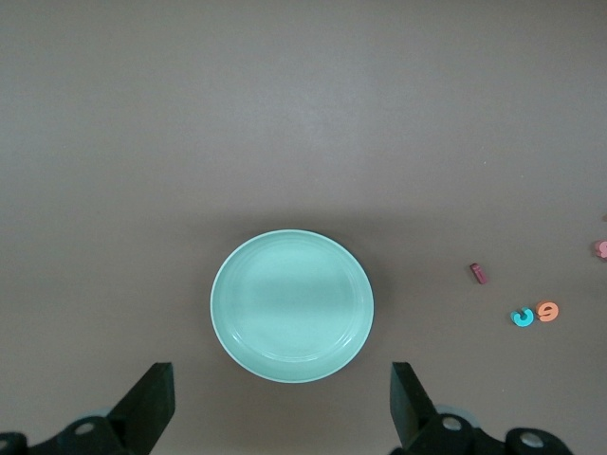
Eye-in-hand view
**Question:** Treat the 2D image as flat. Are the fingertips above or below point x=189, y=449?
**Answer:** above

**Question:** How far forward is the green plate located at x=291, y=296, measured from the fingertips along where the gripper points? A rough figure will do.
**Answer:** 30 cm

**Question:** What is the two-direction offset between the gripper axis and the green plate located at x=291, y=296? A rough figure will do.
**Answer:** 1 cm left; 5 cm down

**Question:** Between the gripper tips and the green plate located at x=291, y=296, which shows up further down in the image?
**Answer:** the gripper tips

